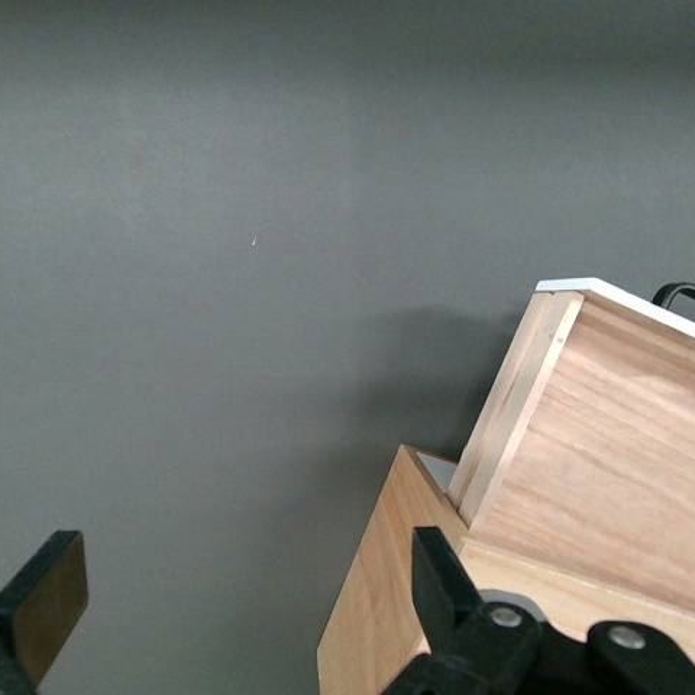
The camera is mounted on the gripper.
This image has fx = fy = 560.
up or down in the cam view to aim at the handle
up
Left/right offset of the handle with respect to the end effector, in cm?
31.5 centimetres to the right
